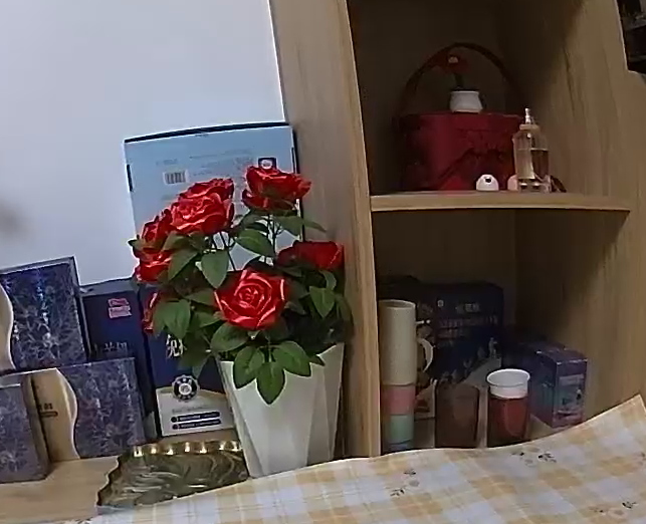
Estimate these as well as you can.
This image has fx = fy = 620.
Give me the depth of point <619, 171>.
From where the picture was taken, point <619, 171> is about 33.1 inches away.
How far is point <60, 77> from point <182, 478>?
The direct distance between point <60, 77> and point <182, 478> works out to 27.6 inches.
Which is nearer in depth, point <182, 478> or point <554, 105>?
Between point <182, 478> and point <554, 105>, the one more in the foreground is point <182, 478>.
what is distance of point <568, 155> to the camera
Point <568, 155> appears at a camera distance of 37.6 inches.
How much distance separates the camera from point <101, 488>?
From the lens, point <101, 488> is about 31.8 inches away.
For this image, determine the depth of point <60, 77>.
The image puts point <60, 77> at a depth of 38.3 inches.
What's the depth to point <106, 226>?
Point <106, 226> is at a depth of 40.1 inches.
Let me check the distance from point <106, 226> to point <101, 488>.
The real-world distance between point <106, 226> and point <101, 488> is approximately 17.6 inches.
